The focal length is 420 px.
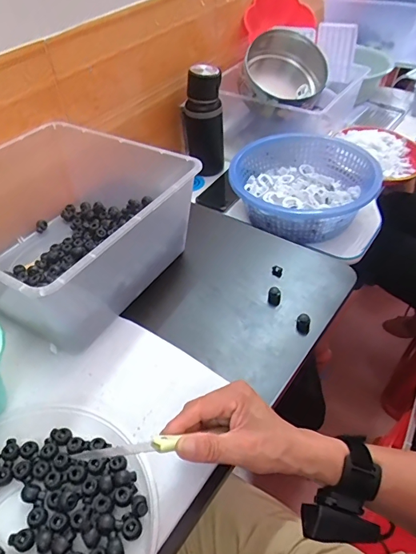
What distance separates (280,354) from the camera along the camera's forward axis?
516 mm

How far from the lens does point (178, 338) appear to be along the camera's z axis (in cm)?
53.0

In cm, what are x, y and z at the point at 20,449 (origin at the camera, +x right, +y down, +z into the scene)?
(-19.2, 17.7, 43.0)

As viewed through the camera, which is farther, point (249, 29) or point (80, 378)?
point (249, 29)

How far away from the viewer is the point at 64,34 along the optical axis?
62.8 cm

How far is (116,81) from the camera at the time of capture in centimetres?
88.0

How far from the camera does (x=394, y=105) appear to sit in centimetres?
125.2

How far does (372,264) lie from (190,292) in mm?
603

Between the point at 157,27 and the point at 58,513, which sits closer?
the point at 58,513

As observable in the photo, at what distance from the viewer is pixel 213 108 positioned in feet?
2.83

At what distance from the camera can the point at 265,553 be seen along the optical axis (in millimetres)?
493

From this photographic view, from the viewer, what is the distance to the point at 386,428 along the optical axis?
1.45 m

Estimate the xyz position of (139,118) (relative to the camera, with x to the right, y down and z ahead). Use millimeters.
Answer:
(-154, -358, 947)

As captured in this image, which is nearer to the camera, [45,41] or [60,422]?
[60,422]

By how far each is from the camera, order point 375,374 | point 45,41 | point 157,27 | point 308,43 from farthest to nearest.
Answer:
point 375,374 → point 308,43 → point 157,27 → point 45,41

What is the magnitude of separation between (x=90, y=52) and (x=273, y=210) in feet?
1.30

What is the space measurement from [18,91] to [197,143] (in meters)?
0.41

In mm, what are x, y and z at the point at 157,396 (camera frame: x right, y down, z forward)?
(-57, 135, 472)

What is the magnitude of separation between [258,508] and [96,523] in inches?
9.24

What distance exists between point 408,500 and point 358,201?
1.734 ft

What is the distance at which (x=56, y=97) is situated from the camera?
0.68 m

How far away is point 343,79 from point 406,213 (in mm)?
410

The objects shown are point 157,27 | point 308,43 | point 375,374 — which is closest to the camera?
point 157,27
